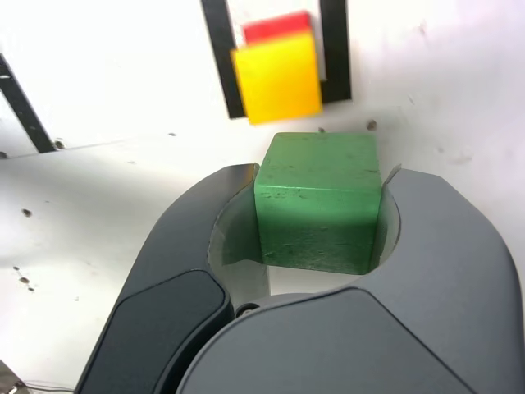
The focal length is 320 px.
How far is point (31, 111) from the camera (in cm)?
27.7
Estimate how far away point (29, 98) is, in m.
0.271
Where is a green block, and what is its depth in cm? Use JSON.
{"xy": [319, 226], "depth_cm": 10.8}
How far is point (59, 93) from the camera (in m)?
0.266
